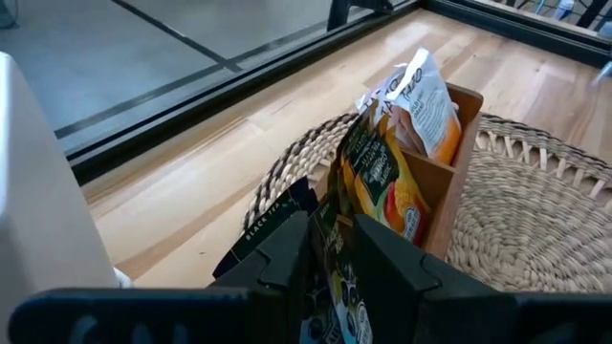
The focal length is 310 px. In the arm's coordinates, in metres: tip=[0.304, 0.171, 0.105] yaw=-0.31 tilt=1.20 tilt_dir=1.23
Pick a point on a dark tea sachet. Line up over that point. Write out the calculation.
Dark tea sachet: at (334, 272)
Where the gripper would land: (327, 270)
Offset right in the image ≈ 0.003 m
Offset up in the image ≈ 0.000 m
Image right, in the arm's axes = (cos(yaw), sin(yaw)) = (cos(-0.31), sin(-0.31)) = (0.952, -0.305)
Image up, in the arm's axes = (-sin(yaw), cos(yaw)) = (0.305, 0.952)
Move = offset right × image right + offset up × image up = 0.003 × (0.952, -0.305) + 0.000 × (0.305, 0.952) = (0.003, -0.001) m
New position = tip + move = (0.304, 0.171) + (0.003, -0.001) = (0.307, 0.170) m
Length of the move = √(0.003² + (-0.001)²) = 0.003 m
Lined up before moving (within 0.02 m)? 0.003 < 0.02, so yes
